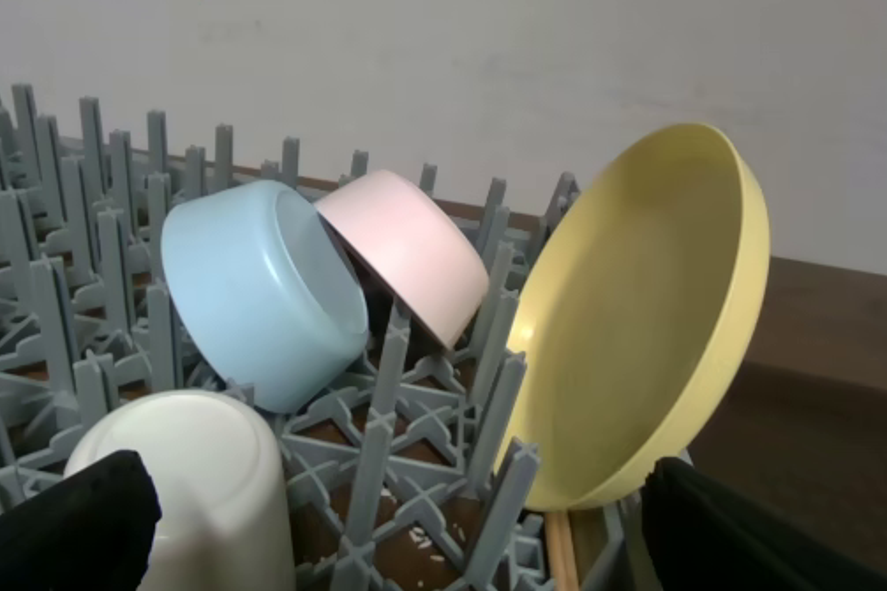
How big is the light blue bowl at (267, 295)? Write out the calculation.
True span: about 10.4 cm
Opposite edges: (207, 196), (320, 385)
Span in the image = sqrt((320 - 207)^2 + (385 - 196)^2) = 220 px
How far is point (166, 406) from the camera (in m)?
0.17
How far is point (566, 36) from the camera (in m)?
0.53
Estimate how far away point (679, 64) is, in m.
0.55
